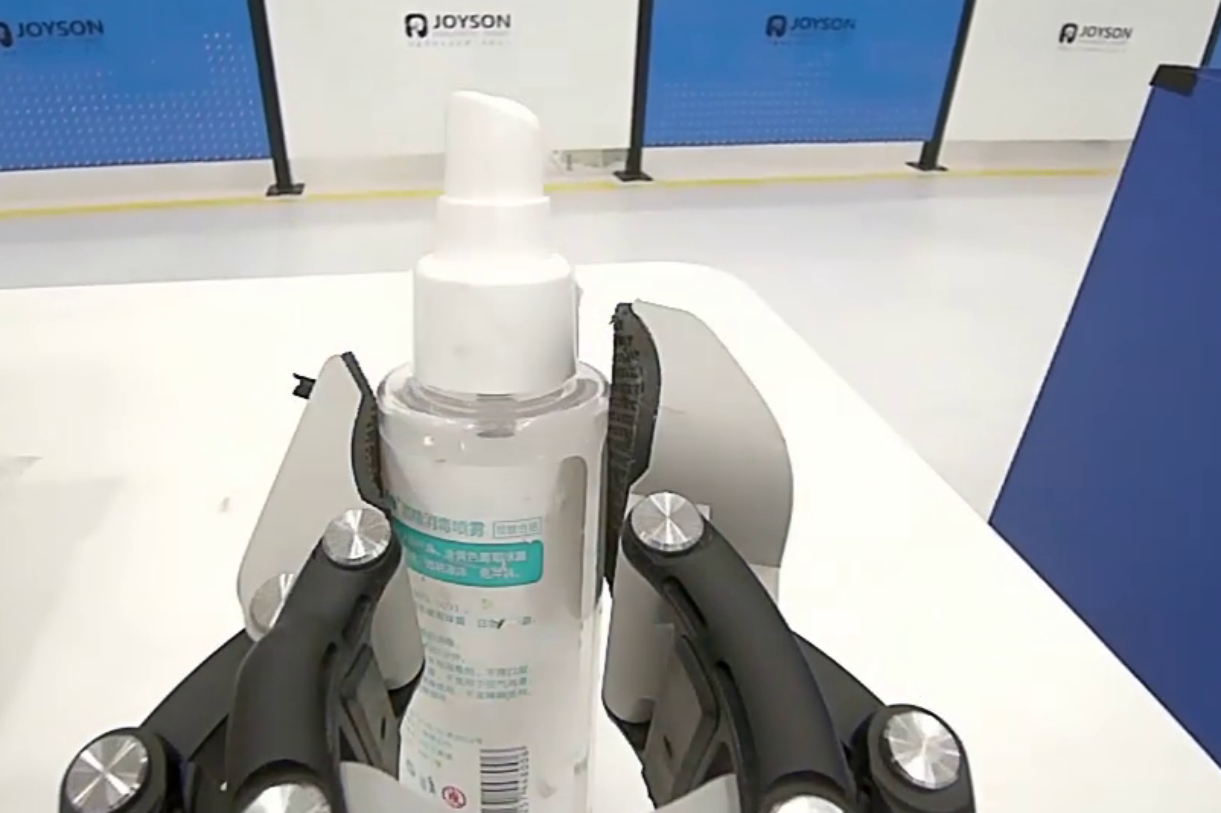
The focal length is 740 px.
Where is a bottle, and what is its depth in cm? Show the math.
Position in the image: (490, 425)
Edges: (383, 454), (602, 463)
Span in the image = sqrt((602 - 383)^2 + (463 - 454)^2) = 219 px
True span: about 3.2 cm
Depth = focal length * true span / span in the image = 740 * 3.2 / 219 = 10.8 cm
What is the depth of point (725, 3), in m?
2.863
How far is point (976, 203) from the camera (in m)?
3.050
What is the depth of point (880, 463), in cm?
32.0
